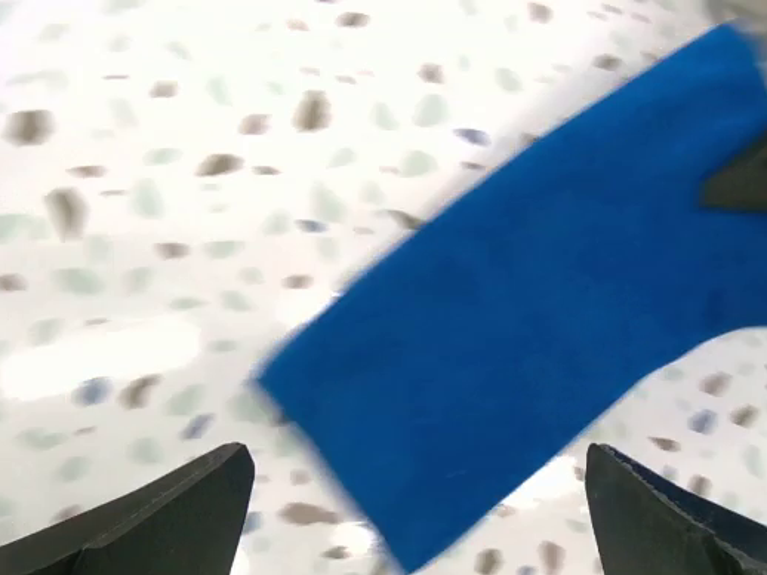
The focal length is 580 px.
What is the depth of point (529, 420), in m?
0.328
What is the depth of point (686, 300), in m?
0.314
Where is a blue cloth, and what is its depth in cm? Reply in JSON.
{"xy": [578, 270], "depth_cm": 30.5}
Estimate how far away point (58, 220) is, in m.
0.288
